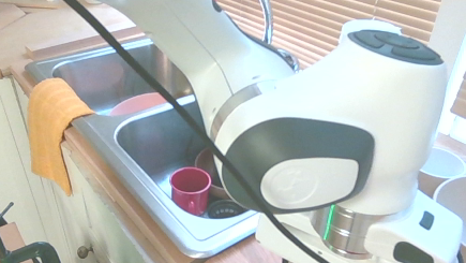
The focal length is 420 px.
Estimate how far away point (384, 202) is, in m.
0.339
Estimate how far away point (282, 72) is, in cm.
34.5
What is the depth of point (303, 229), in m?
0.432
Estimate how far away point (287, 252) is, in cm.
45.9
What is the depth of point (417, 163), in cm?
32.1
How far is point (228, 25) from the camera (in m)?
0.364
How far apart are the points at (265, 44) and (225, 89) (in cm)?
8.5
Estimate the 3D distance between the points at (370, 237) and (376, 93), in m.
0.130
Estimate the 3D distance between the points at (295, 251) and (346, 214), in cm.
11.3
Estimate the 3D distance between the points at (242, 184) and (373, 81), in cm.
11.3
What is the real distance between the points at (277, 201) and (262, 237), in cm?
17.6
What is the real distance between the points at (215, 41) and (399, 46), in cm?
14.5
